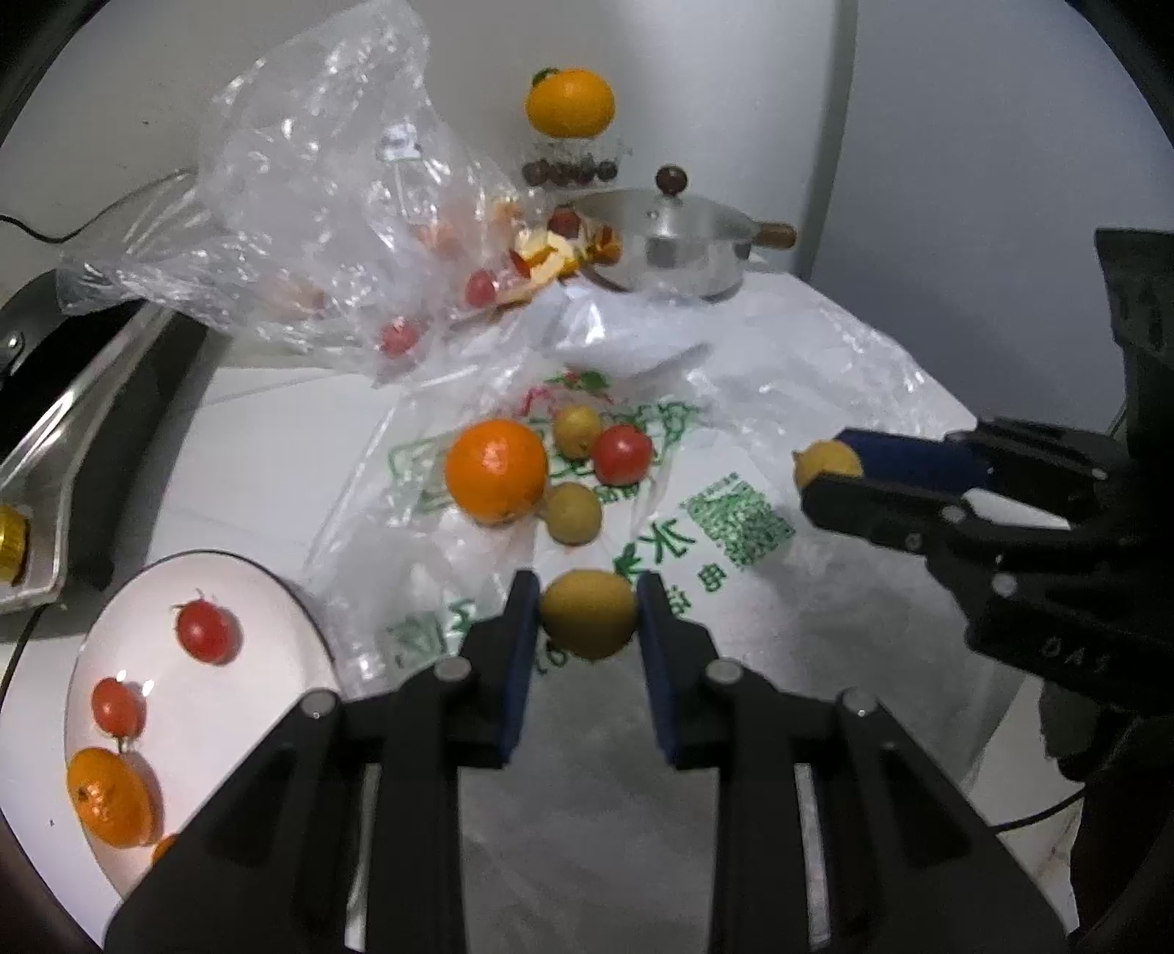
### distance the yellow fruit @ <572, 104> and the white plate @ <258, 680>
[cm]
52.7 centimeters.

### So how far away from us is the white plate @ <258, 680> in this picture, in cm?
13.2 centimeters.

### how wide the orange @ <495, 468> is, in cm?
4.3 centimeters.

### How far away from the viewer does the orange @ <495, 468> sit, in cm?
17.4 centimeters.

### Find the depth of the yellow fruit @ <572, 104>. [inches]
13.7 inches.

